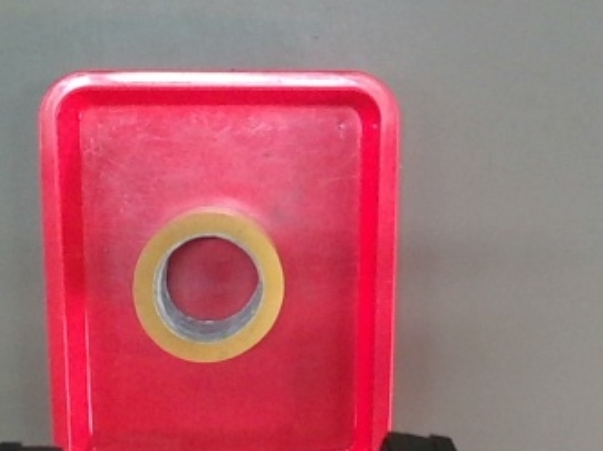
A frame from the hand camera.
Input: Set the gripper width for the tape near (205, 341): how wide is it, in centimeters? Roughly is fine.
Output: About 11 cm.
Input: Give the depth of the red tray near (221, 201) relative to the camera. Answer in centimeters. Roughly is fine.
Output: About 55 cm.
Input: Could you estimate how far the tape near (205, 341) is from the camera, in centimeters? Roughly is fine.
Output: Somewhere near 52 cm.
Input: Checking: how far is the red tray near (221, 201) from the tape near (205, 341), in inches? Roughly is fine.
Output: Somewhere around 4 in.
